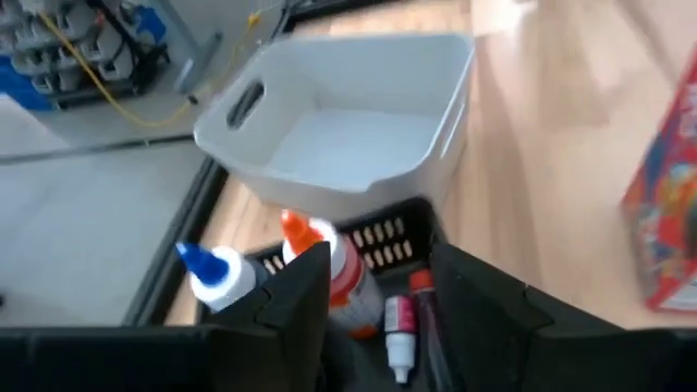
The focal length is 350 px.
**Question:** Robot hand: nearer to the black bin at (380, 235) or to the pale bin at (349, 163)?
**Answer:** black bin

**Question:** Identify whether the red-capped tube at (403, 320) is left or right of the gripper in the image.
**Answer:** right

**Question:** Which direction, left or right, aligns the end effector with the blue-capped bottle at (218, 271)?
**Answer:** left

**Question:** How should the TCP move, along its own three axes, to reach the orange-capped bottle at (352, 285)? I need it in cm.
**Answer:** left by 1.0, then down by 4.5, then forward by 5.3

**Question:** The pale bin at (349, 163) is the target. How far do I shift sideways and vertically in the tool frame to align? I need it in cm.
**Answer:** left by 1.3, then down by 2.4

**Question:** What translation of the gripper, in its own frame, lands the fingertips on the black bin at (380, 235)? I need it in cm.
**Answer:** right by 0.8, then down by 4.4, then forward by 10.7

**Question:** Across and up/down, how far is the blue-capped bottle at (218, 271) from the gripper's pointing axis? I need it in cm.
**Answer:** left by 7.2, then down by 3.2

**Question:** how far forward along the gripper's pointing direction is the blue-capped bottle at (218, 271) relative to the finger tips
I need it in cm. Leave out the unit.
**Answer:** 4.5

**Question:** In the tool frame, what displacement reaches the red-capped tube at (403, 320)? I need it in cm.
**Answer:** right by 2.0, then down by 8.1, then forward by 7.2

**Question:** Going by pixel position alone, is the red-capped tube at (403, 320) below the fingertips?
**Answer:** yes

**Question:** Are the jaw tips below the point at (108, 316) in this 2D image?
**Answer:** no

